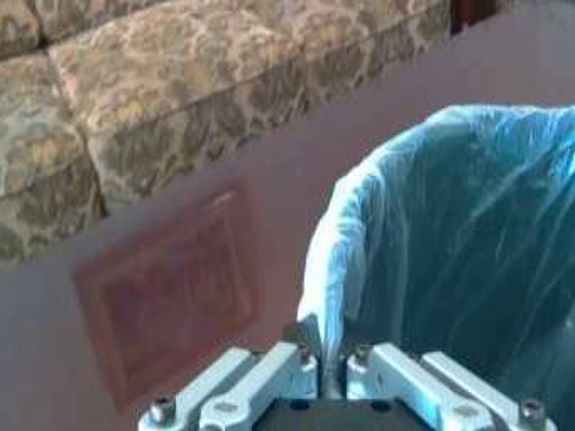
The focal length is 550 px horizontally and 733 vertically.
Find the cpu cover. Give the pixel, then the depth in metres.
no cpu cover in view

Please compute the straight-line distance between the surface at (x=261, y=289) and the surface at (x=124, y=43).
0.957 m

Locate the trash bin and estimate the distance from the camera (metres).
(x=564, y=250), 0.319 m

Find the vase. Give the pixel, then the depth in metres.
vase not visible

